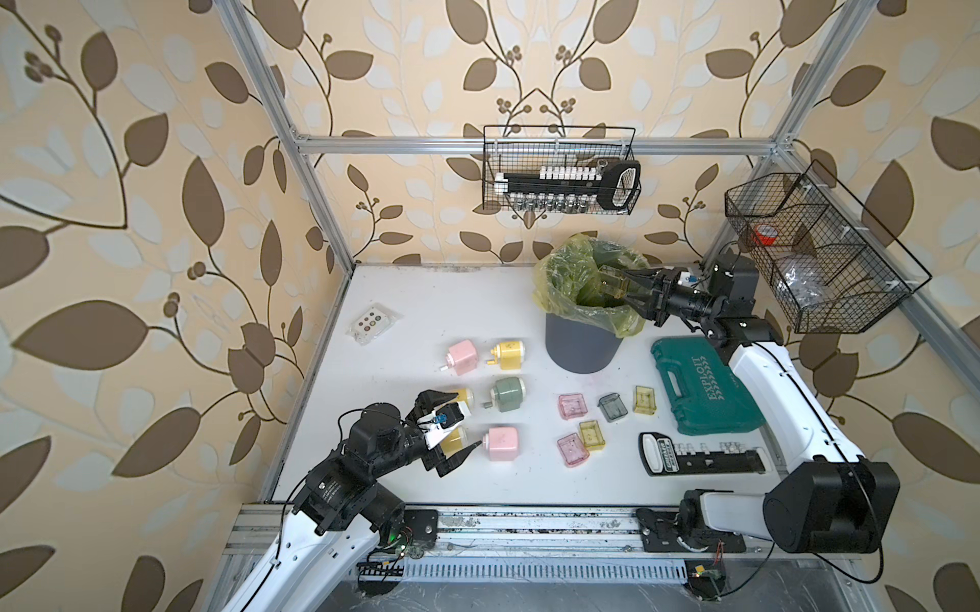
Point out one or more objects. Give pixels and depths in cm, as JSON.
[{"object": "yellow sharpener", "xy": [508, 355], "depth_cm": 94.4}, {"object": "green pencil sharpener", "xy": [507, 393], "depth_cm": 86.6}, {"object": "red tape roll", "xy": [764, 235], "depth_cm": 81.9}, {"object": "socket set in basket", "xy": [615, 185], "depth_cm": 85.0}, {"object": "white button box in bag", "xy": [374, 320], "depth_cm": 105.1}, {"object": "grey trash bin", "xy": [574, 350], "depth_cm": 100.2}]
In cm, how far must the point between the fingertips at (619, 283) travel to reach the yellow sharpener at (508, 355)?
34.1
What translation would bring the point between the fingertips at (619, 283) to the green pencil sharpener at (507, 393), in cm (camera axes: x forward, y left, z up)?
11.8, 22.2, -24.8
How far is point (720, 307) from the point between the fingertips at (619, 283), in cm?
19.3
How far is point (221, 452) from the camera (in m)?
0.729
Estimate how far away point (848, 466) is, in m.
0.417
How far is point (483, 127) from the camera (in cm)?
87.3
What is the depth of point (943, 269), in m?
0.588
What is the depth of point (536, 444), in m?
0.871
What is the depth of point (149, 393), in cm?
58.3
